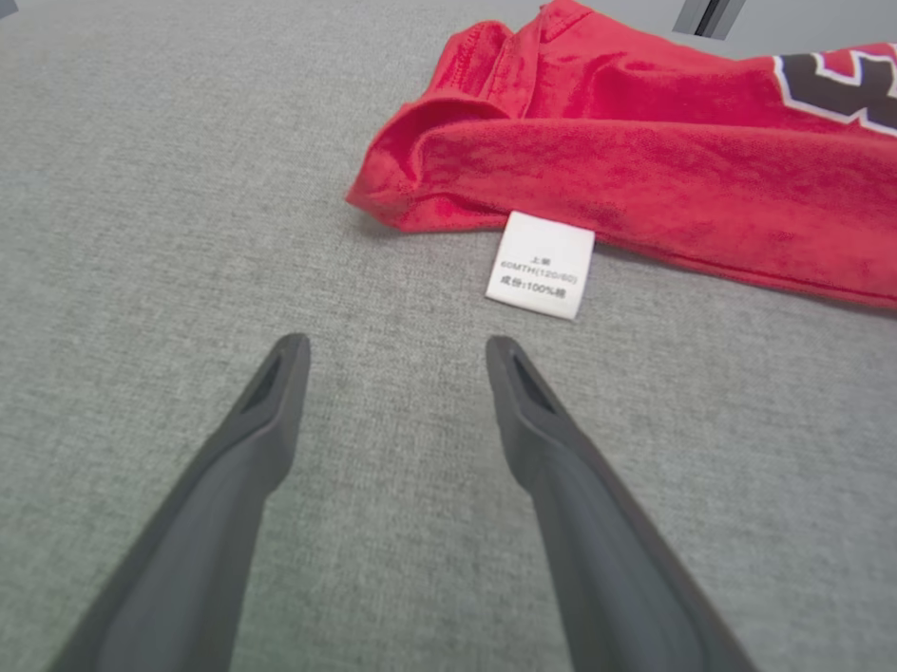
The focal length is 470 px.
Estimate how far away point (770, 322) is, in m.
0.136
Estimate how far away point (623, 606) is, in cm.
5.3
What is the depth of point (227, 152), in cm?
17.2
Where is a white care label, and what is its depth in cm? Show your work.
Position in the image: (541, 266)
Edges: (496, 253), (587, 278)
Apparent size = √((587 − 496)² + (278 − 253)²) = 94 px
Real size ≈ 2.7 cm
Distance from the camera = focal length × real size / apparent size = 470 × 2.7 / 94 = 13.5 cm
